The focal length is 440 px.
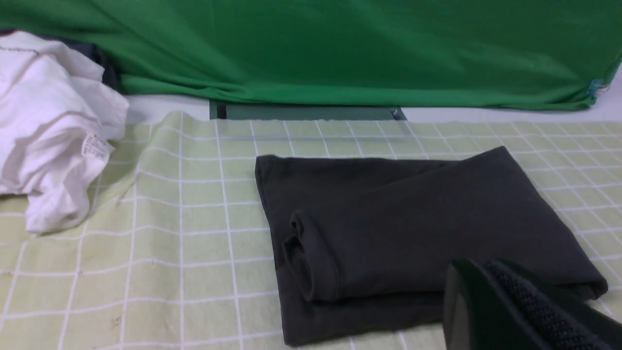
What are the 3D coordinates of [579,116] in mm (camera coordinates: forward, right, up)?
(796, 482, 115)

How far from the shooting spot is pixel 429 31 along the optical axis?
65.8 centimetres

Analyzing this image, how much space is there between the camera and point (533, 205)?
1.652ft

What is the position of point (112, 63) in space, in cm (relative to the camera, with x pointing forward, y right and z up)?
(60.4, -27.4, 16.0)

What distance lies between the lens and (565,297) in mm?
96

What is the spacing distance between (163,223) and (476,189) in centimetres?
34.7

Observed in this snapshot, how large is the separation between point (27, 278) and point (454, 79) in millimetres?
640

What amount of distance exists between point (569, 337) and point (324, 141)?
0.531 m

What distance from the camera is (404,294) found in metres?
0.397

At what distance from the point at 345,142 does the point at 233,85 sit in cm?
18.7

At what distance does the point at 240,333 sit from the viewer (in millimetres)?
379

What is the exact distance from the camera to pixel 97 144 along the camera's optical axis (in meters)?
0.446

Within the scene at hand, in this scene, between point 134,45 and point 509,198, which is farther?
point 134,45

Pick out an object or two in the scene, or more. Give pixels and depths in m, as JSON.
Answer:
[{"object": "shirt", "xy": [413, 218], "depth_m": 0.444}]

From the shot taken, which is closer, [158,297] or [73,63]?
[158,297]

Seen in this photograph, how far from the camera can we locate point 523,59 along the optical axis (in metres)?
0.723

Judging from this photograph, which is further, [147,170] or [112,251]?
[147,170]

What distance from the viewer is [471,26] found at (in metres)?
0.666
